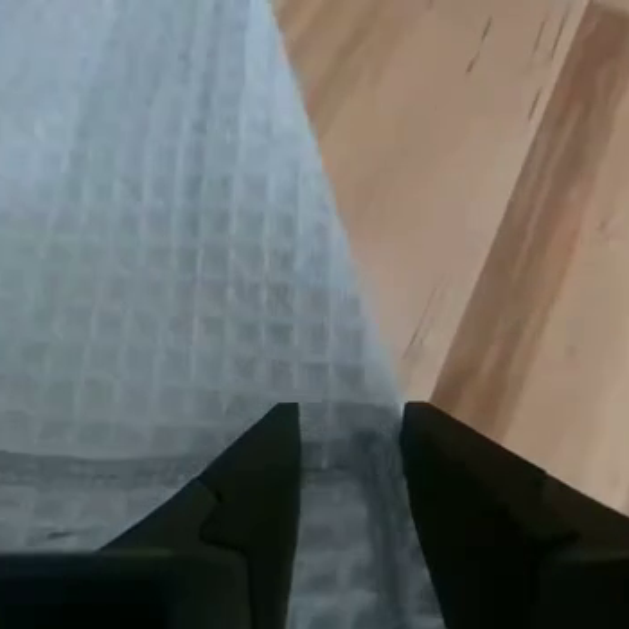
[INFO] remaining fingertip advance to the cloth @ (78, 270): 20 millimetres.
[INFO] the cloth @ (78, 270) up/down from approach axis (gripper frame): Up: 25 millimetres.
[INFO] the cloth @ (78, 270) left-right relation to gripper: Left.
